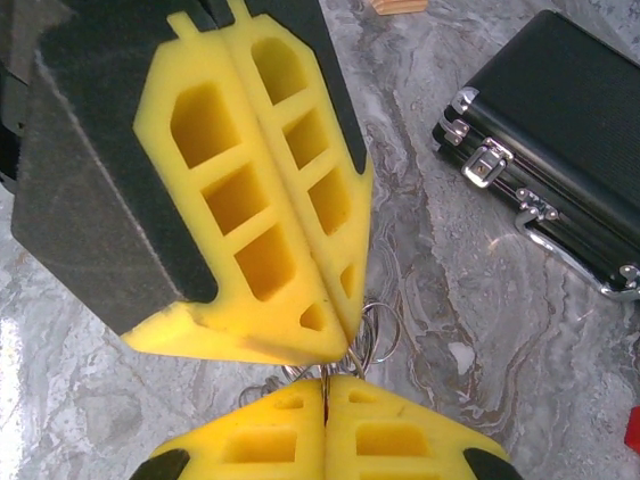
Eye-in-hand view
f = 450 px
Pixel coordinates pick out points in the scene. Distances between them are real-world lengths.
> Work out how far the spot at [491, 287] is from the spot at [328, 348]. Roughly is fine.
28 centimetres
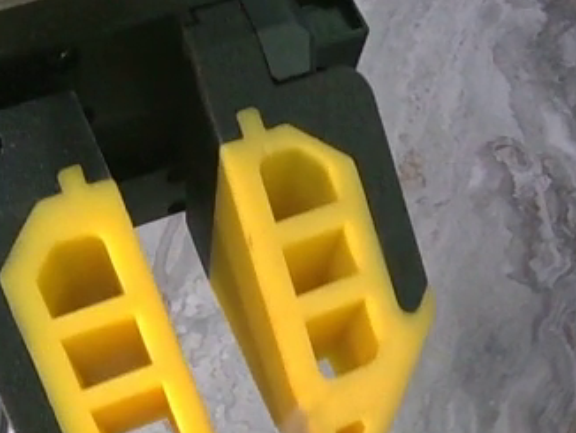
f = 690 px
> Work out how far the spot at [20, 258] is from the spot at [416, 352]. Roughly is fine.
6 centimetres
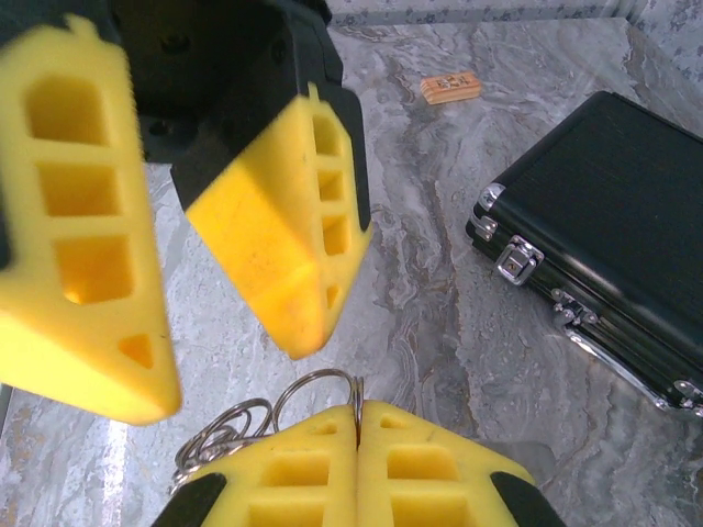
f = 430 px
> Work out how far the spot at [539, 101] is from the spot at [656, 427]. Roughly is fine.
35 centimetres
